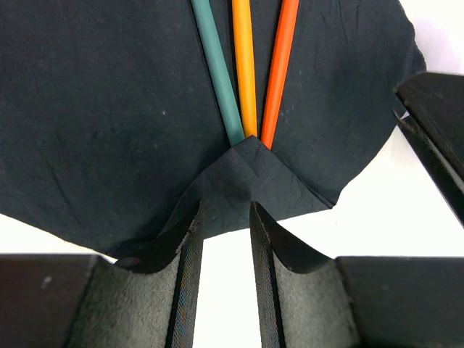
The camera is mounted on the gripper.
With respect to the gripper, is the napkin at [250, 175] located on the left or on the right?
right
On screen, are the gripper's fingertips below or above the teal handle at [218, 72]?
below
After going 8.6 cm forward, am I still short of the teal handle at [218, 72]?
no
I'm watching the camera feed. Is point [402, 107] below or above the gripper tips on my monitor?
above
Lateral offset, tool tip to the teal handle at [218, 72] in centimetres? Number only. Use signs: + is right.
-0.3
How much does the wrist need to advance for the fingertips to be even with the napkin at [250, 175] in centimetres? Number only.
1.7
